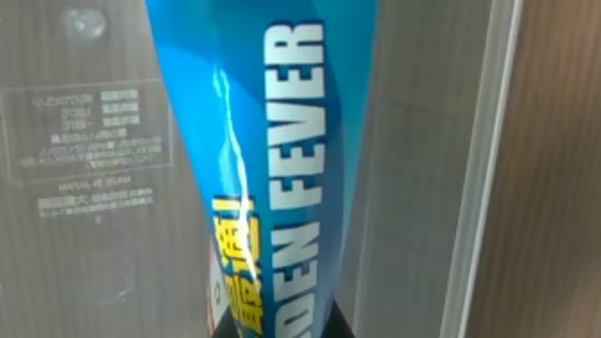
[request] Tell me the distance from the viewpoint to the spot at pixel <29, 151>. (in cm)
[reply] ~17.2 centimeters.
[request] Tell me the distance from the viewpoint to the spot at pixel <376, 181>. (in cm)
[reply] ~22.7 centimeters.
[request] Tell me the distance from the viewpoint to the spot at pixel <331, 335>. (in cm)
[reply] ~7.7 centimeters.
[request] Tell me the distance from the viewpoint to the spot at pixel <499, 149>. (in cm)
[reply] ~24.5 centimeters.
